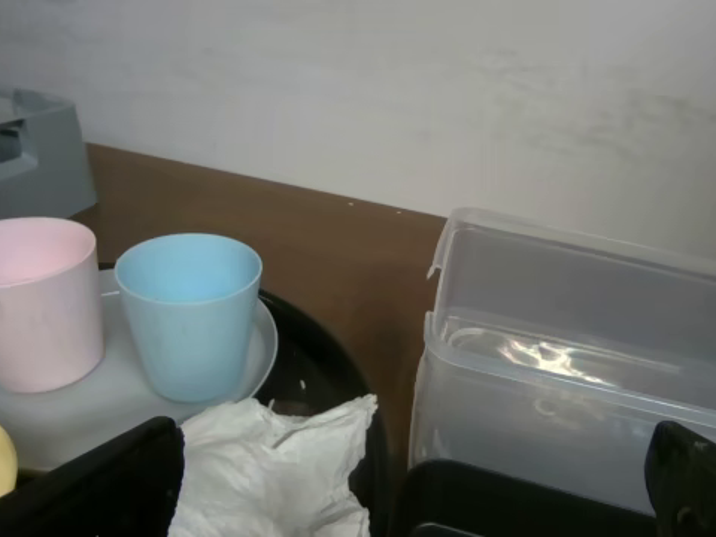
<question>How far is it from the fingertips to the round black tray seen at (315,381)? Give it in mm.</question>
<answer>254</answer>
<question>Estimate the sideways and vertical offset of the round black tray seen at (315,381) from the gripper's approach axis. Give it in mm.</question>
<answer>left 68 / down 140</answer>
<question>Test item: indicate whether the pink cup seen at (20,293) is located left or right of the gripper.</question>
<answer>left</answer>
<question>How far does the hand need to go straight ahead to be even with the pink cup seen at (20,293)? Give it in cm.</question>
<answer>13.7</answer>
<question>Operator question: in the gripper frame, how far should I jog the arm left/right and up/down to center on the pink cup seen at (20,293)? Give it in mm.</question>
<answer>left 194 / down 39</answer>
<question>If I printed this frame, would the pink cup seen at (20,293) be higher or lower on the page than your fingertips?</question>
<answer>higher</answer>
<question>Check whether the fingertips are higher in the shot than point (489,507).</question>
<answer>yes</answer>
